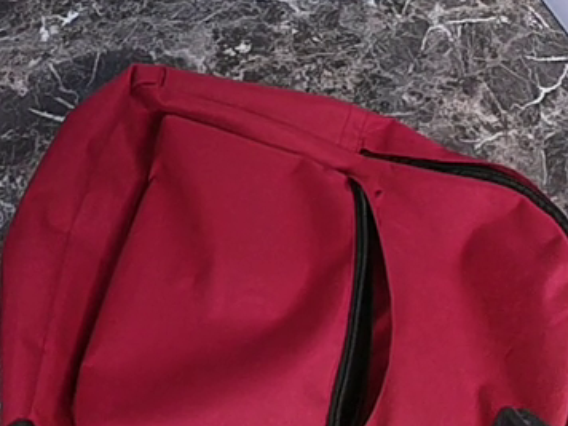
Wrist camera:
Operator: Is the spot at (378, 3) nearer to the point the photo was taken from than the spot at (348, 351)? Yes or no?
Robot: No.
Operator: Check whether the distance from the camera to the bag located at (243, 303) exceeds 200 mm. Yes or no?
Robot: Yes.
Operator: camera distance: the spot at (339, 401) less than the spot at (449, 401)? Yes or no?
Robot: Yes.
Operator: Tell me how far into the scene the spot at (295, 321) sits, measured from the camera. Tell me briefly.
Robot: The depth is 326 mm.
